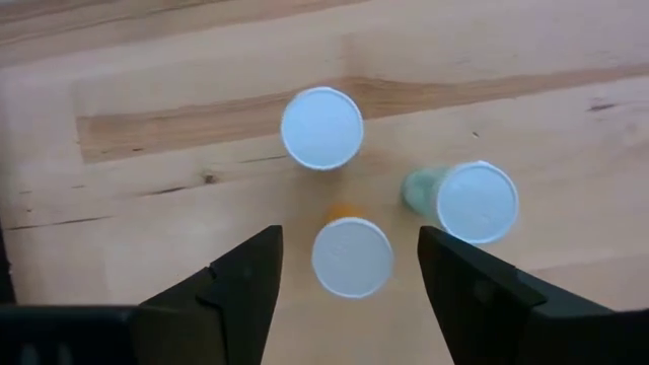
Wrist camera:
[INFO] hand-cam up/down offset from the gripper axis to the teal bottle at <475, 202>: 1.6 centimeters up.
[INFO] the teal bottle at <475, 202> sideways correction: 3.5 centimeters right.
